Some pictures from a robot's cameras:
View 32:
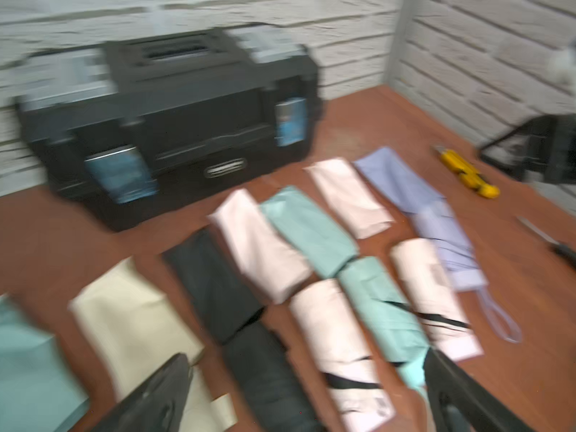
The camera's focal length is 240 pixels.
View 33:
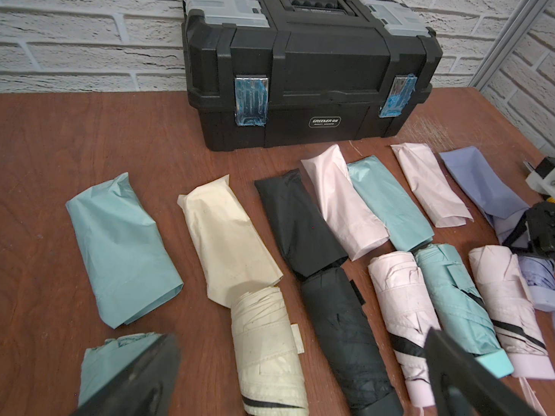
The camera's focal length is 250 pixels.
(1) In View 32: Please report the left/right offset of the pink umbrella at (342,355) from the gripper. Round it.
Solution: 4 centimetres right
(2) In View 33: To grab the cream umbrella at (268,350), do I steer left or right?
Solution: left
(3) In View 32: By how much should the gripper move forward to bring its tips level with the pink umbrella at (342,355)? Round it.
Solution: 12 centimetres
